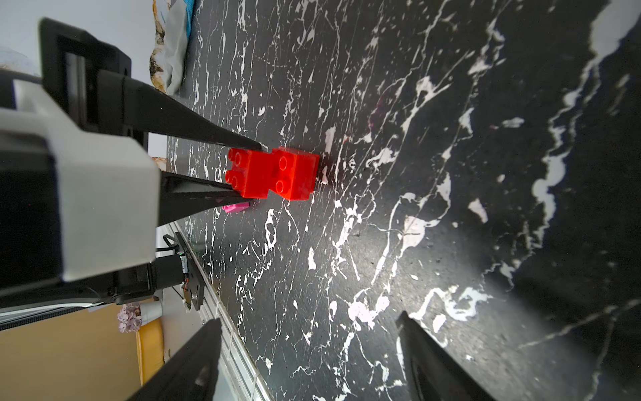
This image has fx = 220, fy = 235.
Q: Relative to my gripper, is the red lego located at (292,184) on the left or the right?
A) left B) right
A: A) left
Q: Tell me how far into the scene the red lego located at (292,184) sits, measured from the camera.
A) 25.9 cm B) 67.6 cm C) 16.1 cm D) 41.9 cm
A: C) 16.1 cm
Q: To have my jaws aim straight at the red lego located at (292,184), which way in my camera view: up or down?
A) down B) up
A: B) up
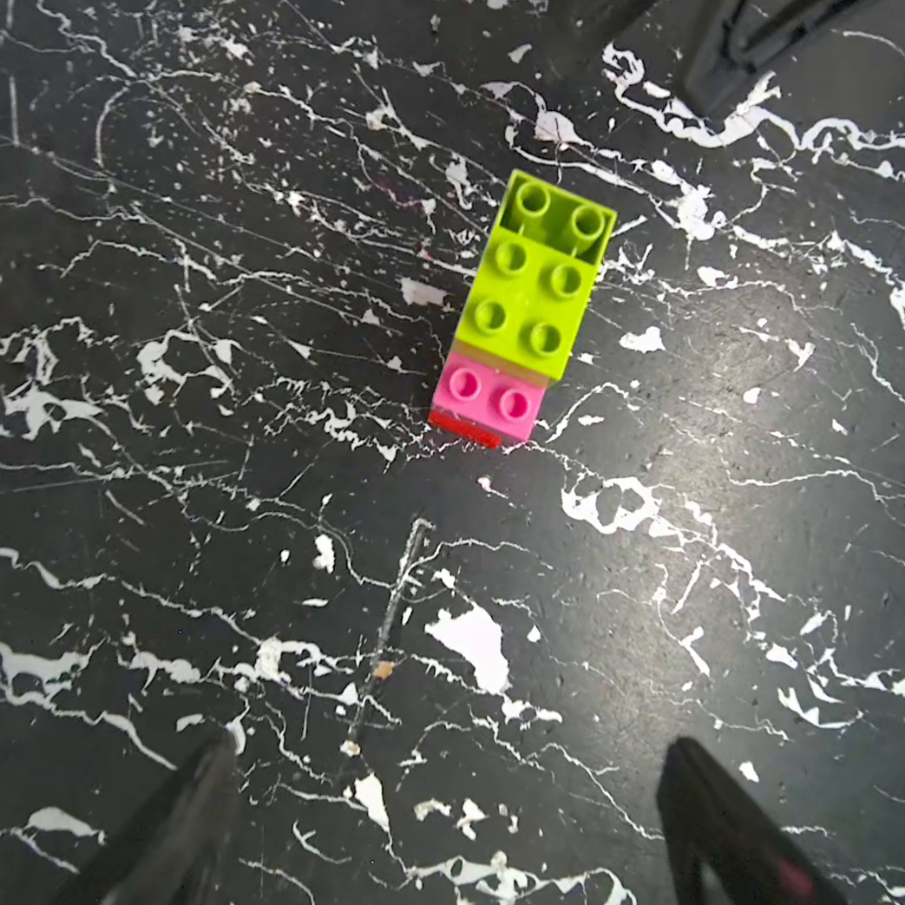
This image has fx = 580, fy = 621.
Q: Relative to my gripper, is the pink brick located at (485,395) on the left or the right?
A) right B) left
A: A) right
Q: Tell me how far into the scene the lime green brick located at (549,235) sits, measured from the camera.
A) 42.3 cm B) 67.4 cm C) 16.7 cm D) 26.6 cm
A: C) 16.7 cm
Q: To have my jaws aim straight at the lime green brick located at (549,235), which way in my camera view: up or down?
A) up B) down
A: A) up
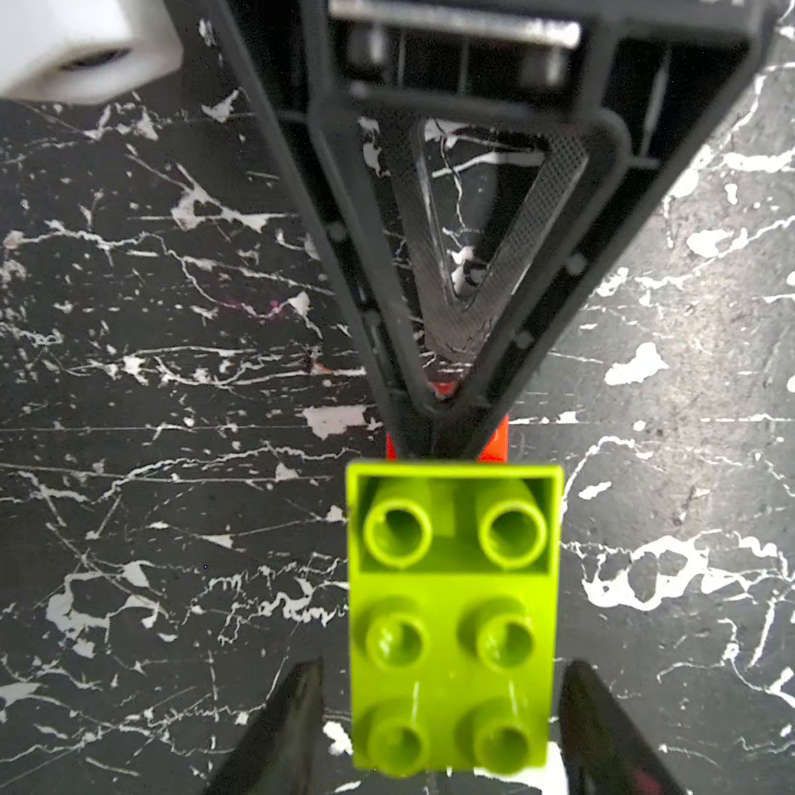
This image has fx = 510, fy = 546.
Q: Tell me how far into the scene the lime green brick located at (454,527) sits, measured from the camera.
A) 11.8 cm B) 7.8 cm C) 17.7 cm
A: B) 7.8 cm
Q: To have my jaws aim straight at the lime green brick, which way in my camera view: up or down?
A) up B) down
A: A) up
